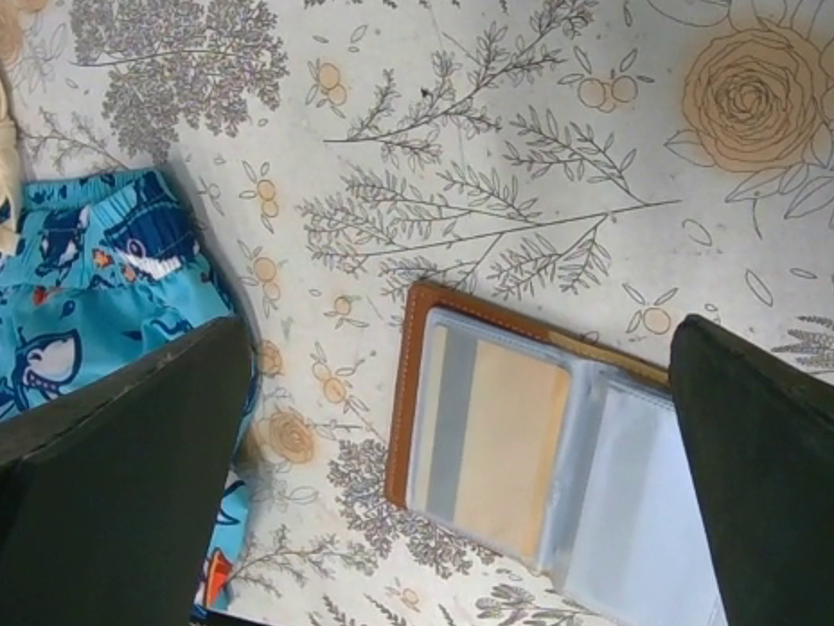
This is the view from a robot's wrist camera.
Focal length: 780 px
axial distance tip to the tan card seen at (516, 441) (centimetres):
4.4
